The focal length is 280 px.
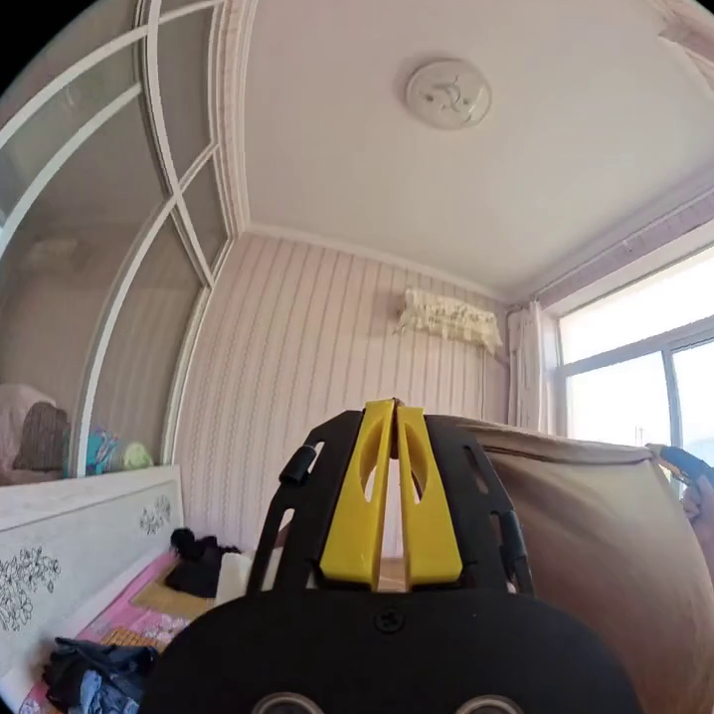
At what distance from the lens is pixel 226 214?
193.4 centimetres

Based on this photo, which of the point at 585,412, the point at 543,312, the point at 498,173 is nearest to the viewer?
the point at 498,173

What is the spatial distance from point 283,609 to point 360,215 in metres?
2.377

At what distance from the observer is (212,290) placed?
2.066 m

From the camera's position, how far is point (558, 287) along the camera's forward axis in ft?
7.229

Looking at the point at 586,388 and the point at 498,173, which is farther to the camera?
the point at 586,388

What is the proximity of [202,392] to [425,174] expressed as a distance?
2.088 m

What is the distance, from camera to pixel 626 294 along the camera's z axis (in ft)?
5.583

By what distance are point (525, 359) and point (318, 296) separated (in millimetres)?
1946

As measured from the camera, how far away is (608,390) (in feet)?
5.591

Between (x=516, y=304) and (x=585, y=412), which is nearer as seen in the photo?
(x=585, y=412)

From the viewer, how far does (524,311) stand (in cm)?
252.3

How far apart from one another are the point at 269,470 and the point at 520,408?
84.02 inches

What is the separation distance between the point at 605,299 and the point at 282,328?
9.250ft

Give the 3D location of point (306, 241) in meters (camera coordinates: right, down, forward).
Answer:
(-0.465, -1.038, 2.427)

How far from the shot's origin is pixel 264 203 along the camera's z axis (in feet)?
6.726

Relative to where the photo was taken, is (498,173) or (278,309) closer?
(498,173)

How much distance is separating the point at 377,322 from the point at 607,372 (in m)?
2.038

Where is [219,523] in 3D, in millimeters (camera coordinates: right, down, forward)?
(-938, 1023, 1501)

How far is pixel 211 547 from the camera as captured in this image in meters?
1.222

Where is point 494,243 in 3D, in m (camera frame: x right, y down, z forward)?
(1.131, -1.015, 2.123)

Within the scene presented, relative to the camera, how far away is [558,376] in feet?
7.232

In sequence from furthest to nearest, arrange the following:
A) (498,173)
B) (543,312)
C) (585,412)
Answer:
1. (543,312)
2. (585,412)
3. (498,173)
